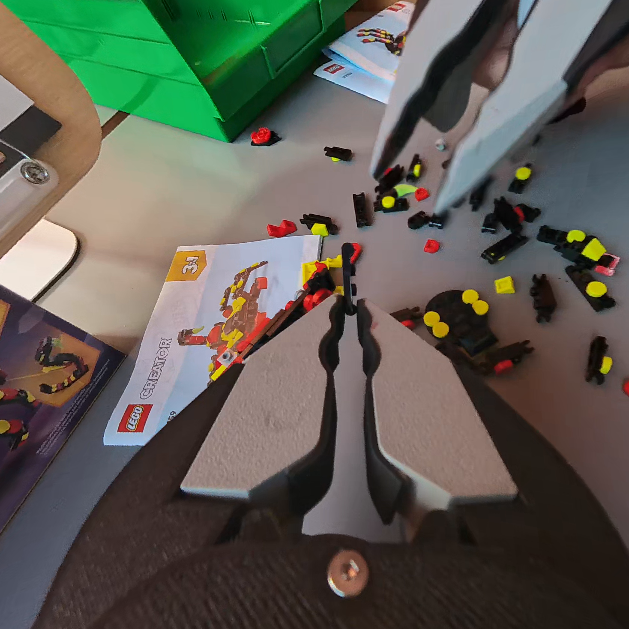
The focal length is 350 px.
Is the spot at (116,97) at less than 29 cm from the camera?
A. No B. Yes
A.
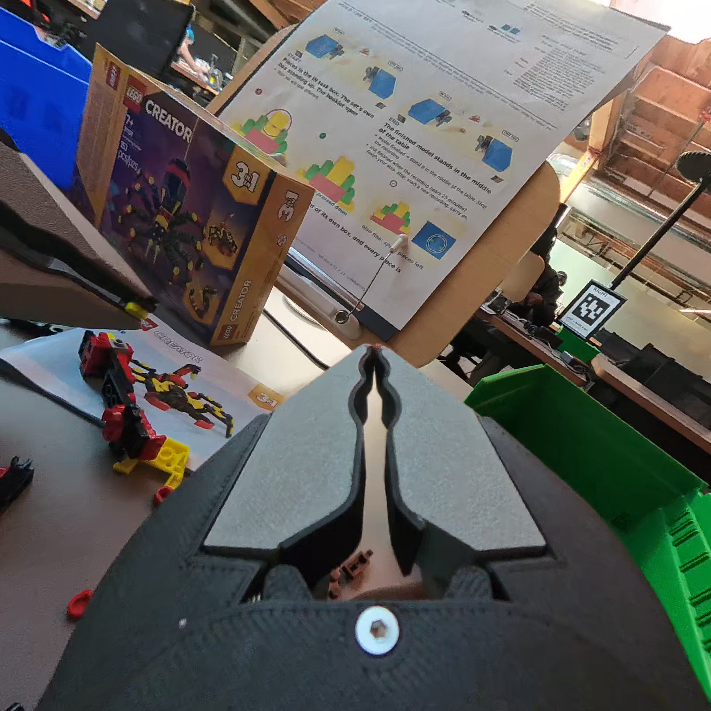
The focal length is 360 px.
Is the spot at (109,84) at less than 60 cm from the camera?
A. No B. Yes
B.
